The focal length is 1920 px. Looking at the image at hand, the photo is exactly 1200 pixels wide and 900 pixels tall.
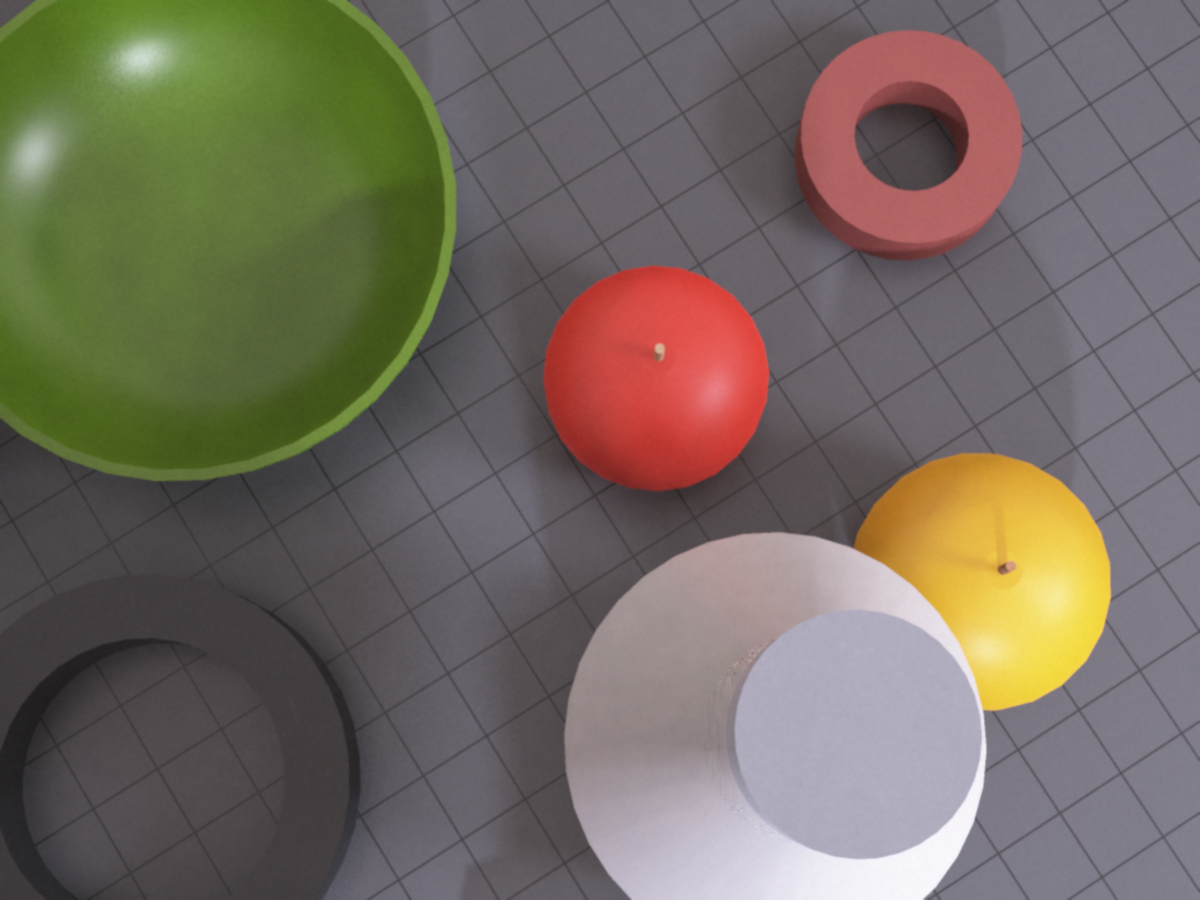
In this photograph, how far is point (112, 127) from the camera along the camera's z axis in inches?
21.69

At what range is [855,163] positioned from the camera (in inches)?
21.14

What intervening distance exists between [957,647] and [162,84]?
0.312 meters

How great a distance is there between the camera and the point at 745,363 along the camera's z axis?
499 mm

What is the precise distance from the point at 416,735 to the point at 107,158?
18.7 cm

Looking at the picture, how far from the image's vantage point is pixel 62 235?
54.8cm

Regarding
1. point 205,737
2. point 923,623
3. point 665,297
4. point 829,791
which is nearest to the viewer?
point 829,791

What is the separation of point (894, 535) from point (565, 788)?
118mm

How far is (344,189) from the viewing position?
55.0 cm

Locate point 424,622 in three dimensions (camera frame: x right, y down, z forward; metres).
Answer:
(-0.049, 0.048, 0.536)

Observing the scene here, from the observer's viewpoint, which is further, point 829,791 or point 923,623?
point 923,623

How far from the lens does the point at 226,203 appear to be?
0.551 meters

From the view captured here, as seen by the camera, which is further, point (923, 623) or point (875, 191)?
point (875, 191)

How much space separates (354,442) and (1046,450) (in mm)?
195

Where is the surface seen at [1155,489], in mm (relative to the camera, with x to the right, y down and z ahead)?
(156, 11, 541)

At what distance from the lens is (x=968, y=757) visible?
9.16 inches

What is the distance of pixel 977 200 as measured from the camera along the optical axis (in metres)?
0.535
